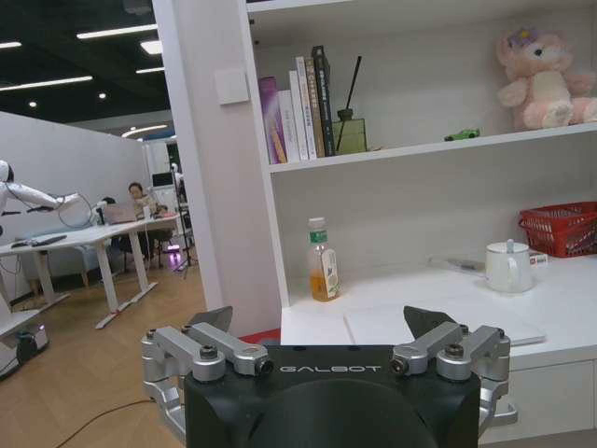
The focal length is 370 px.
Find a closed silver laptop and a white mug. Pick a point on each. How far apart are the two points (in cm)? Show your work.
Closed silver laptop: pixel (383, 322), depth ≈ 72.3 cm
White mug: pixel (508, 266), depth ≈ 78.8 cm
Difference in the image plane ≈ 30.5 cm
Depth difference = 78.8 − 72.3 = 6.5 cm
Total distance = √(difference in the image plane² + depth difference²) = √(30.5² + 6.5²) = 31.2 cm
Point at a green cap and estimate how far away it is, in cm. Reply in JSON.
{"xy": [317, 223], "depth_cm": 88.0}
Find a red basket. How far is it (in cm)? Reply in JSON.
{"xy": [562, 229], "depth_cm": 95.3}
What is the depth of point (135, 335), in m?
2.700
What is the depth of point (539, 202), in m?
1.118
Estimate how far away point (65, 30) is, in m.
4.831
